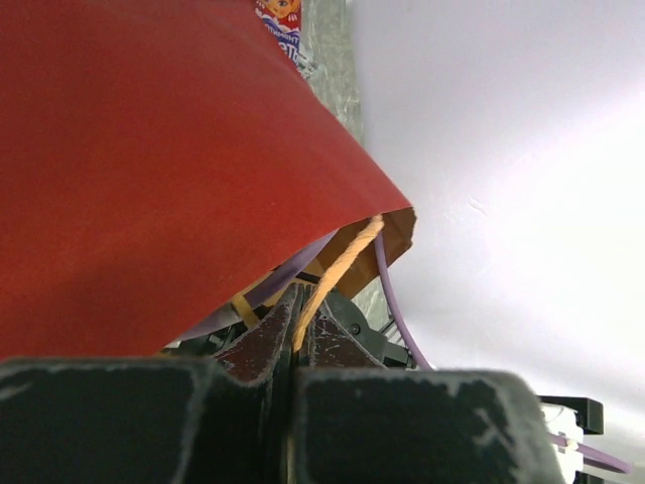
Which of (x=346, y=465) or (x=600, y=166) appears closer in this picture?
(x=346, y=465)

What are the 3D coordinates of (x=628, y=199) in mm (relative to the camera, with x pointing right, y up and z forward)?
(502, 75, 638)

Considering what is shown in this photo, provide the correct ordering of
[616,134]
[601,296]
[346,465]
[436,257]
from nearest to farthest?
[346,465] → [616,134] → [601,296] → [436,257]

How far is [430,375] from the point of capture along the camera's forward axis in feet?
0.115

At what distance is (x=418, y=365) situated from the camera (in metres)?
0.310

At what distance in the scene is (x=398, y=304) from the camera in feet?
3.086

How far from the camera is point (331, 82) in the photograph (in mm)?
721

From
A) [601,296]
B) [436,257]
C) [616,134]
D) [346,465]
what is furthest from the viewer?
[436,257]

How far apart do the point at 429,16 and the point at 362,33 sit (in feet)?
0.472

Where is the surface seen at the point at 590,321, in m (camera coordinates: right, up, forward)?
(0.501, -0.142, 0.727)

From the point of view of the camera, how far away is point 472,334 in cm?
86.2

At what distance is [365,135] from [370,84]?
0.106 meters

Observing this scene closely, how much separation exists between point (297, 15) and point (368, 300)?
53.6 centimetres

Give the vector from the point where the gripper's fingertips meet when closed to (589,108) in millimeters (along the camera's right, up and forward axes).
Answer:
(436, 241, 487)

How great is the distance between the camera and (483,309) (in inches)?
32.72

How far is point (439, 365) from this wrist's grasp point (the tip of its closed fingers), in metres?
0.873

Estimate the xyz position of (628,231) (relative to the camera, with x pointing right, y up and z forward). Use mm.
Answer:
(512, 22, 650)

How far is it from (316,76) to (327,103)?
4.9cm

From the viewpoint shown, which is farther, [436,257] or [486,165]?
[436,257]

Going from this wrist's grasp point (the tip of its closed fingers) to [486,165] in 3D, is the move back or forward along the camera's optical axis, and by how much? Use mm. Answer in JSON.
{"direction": "forward", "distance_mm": 599}

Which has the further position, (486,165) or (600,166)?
(486,165)

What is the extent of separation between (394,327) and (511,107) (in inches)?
20.29

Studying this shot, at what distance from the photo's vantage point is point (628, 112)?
61.0 cm

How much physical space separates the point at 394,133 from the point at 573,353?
0.565m

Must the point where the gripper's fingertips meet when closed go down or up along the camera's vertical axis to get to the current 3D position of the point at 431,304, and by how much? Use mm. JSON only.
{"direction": "down", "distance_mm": 115}

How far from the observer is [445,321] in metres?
0.888

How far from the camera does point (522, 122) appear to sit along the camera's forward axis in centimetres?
69.4
